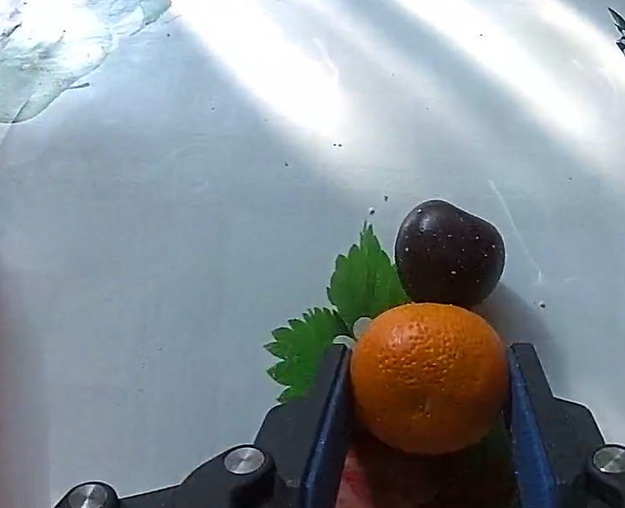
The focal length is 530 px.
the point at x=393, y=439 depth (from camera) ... 109 millimeters
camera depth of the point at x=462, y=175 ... 159 millimeters
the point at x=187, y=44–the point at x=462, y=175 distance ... 109 millimeters
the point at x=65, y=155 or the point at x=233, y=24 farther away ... The point at x=233, y=24
